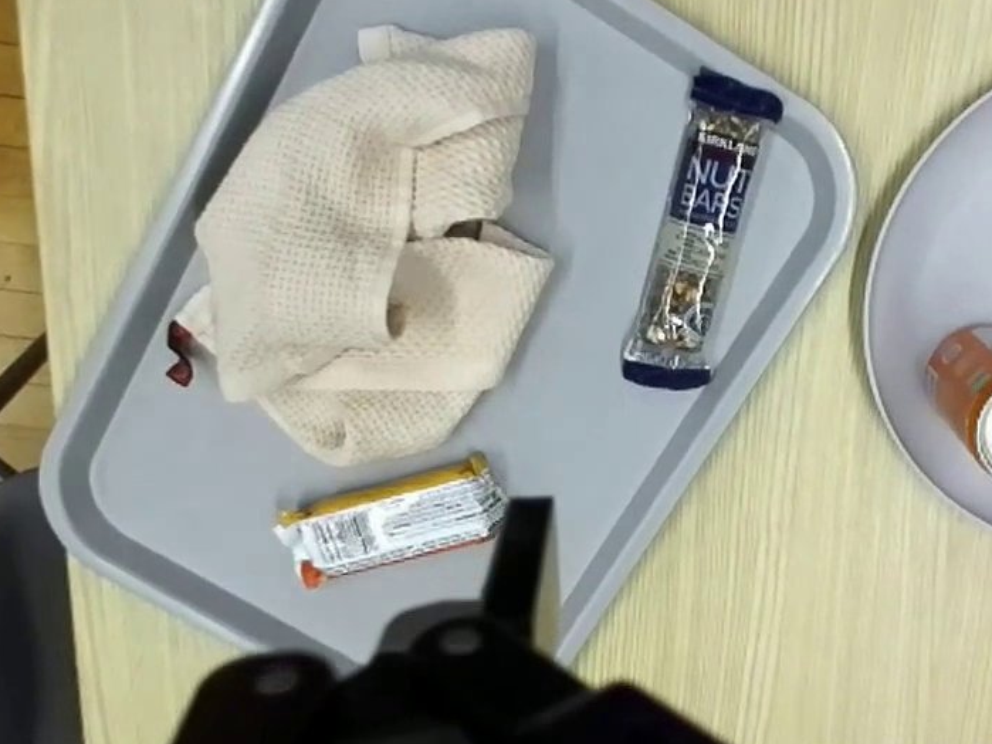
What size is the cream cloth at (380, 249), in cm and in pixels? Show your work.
Actual size: about 24.2 cm
Edges: (272, 416), (521, 32)
Size in pixels = sqrt((521 - 272)^2 + (416 - 32)^2) = 458 px
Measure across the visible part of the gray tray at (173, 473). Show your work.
Actual size: about 30.2 cm
Edges: (177, 177), (710, 448)
Size in pixels = sqrt((710 - 177)^2 + (448 - 177)^2) = 598 px
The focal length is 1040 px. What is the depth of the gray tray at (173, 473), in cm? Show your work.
Depth = focal length * actual size / size in pixels = 1040 * 30.2 / 598 = 52.5 cm
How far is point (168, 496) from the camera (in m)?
0.579
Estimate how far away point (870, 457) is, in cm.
56.6
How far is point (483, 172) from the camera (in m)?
0.485
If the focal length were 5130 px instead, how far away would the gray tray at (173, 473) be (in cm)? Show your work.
Depth = focal length * actual size / size in pixels = 5130 * 30.2 / 598 = 259.1 cm
